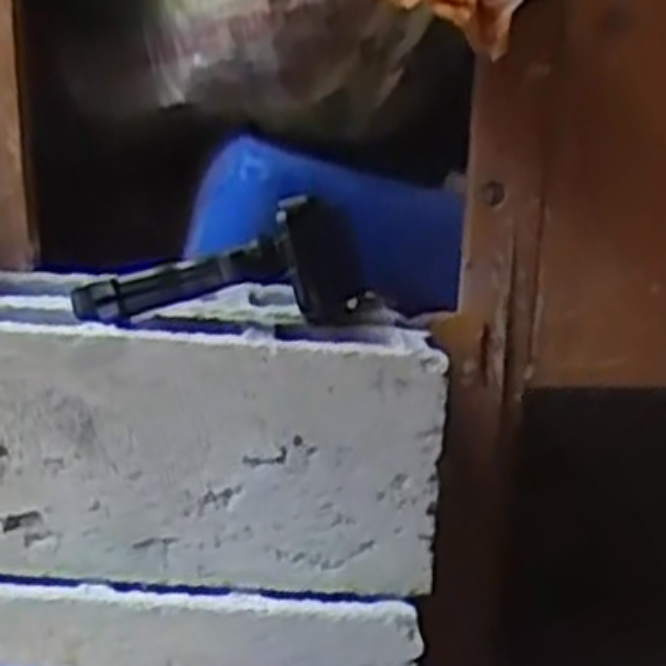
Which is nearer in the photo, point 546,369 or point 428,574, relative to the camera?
point 428,574

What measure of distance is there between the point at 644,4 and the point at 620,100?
0.085 metres

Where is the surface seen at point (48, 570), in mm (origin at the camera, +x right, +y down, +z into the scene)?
(-218, 182, 902)

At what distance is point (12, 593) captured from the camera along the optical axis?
88.9 centimetres

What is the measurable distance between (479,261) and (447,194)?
125 millimetres

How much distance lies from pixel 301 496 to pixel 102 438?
0.154 meters

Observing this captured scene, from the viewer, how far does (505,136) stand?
41.22 inches

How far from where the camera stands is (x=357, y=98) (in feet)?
3.570

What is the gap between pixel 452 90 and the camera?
3.780 ft

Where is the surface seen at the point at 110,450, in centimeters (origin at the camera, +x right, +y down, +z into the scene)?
(-16.3, 8.7, 87.0)

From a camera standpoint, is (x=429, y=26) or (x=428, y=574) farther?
(x=429, y=26)

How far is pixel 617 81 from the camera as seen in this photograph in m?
1.077

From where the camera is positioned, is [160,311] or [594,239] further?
[594,239]

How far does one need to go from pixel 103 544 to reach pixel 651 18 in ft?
2.182

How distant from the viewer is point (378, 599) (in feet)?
2.969

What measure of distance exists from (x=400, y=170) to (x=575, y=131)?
0.175m

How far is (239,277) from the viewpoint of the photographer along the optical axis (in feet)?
2.933

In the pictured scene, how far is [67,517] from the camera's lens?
88.7 centimetres

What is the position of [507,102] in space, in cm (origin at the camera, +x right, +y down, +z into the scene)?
(15.0, -19.8, 103.1)

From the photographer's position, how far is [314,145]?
1.082 metres

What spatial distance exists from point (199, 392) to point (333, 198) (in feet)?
0.937
